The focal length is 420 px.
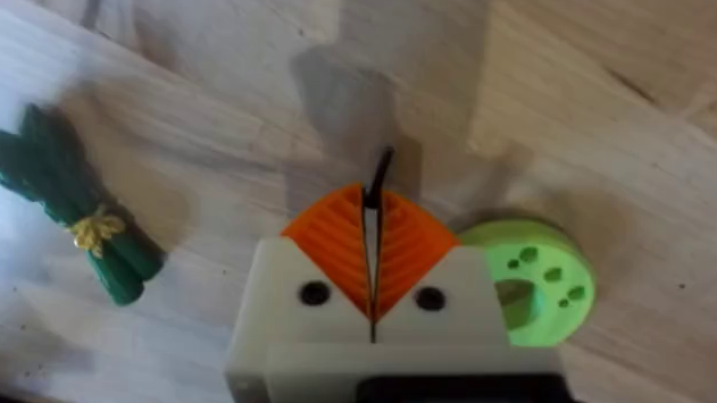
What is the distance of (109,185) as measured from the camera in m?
0.207

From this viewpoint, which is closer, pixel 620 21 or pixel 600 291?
pixel 620 21

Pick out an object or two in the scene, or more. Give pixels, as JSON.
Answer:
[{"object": "thin dark screw", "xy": [380, 178]}]

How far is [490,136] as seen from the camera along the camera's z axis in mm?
189

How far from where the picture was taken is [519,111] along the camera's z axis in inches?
7.20

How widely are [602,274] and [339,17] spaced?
19.3 centimetres

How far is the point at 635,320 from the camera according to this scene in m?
0.245

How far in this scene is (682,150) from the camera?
7.49 inches

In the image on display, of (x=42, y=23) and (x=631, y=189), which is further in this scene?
(x=631, y=189)

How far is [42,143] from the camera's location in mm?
180

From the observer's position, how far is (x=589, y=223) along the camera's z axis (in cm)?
21.1

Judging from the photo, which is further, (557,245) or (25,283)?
(25,283)

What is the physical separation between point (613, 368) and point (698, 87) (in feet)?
0.600

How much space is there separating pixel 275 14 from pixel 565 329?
213mm

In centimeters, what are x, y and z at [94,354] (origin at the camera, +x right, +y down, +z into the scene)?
(-17.2, 10.0, 27.4)

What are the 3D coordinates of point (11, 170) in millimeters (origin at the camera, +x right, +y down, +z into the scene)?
(-143, -13, 172)

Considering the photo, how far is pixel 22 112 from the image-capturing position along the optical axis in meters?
0.188

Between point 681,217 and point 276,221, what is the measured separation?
20.6cm
